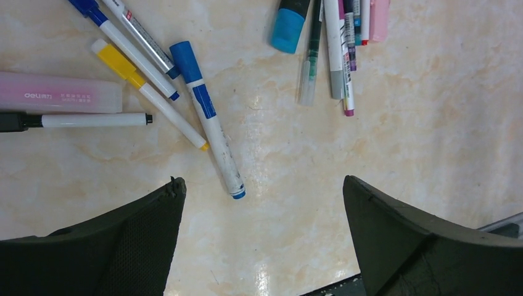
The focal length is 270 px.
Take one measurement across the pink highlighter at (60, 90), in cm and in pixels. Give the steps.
True span ≈ 2.4 cm
Endpoints: (59, 111), (61, 77)
Span in pixels = √((61 - 59)² + (111 - 77)²) = 34 px
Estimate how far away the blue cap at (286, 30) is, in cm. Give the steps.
True span ≈ 2.4 cm
Endpoints: (274, 27), (299, 34)
Span in pixels = √((299 - 274)² + (34 - 27)²) = 26 px
Depth = focal length × true span / span in pixels = 270 × 2.4 / 26 = 24.9 cm
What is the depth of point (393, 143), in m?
0.342
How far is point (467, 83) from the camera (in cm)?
38.6
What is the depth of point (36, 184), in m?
0.194
